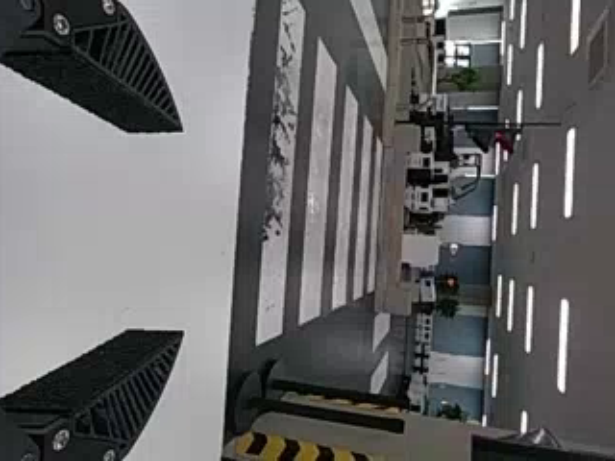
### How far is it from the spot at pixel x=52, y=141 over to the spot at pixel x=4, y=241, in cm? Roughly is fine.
9 centimeters.

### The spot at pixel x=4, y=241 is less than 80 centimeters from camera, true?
Yes.

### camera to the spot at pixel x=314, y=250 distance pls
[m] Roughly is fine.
3.45 meters.

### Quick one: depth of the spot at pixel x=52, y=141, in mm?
336 millimeters.

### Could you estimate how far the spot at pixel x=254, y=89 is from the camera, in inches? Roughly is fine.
90 inches.

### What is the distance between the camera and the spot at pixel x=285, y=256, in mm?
2838 millimeters.

